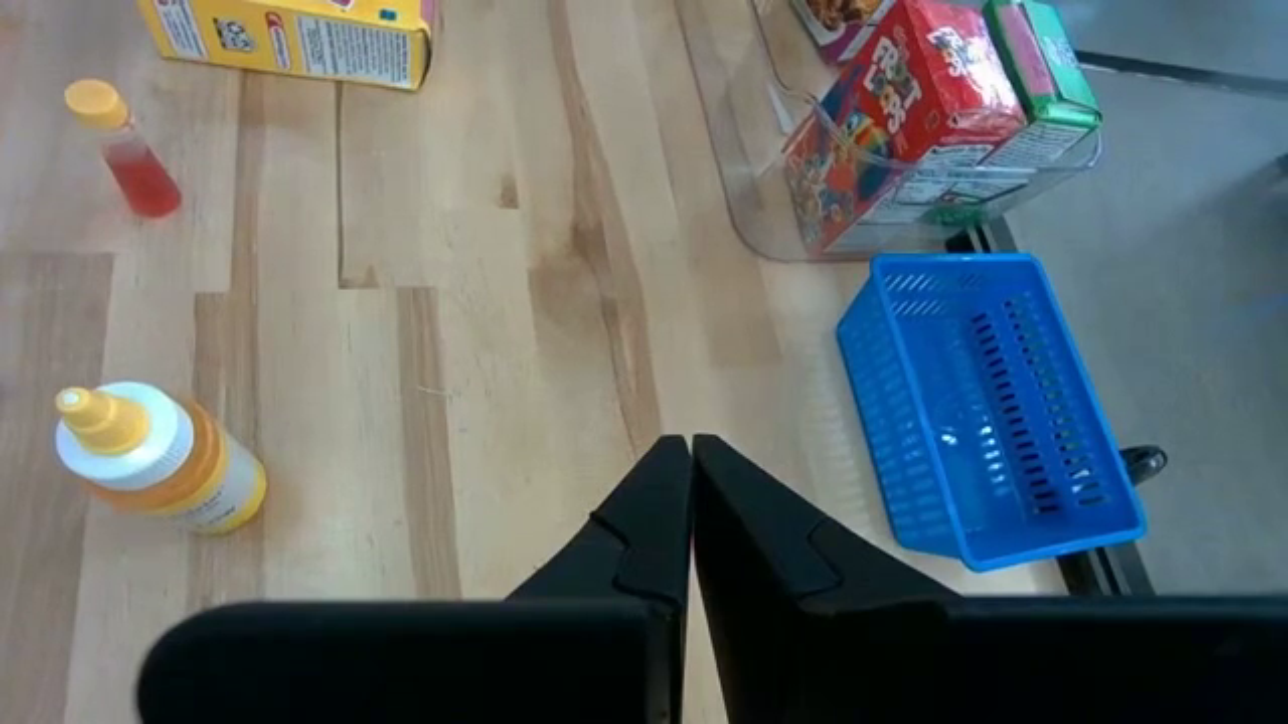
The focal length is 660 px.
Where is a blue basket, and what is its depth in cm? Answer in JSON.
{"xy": [1009, 493], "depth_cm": 36.2}
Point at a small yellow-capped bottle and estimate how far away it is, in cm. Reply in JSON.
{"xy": [157, 461], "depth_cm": 17.7}
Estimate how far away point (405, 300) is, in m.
0.308
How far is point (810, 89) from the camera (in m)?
0.443
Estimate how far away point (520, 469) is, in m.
0.295
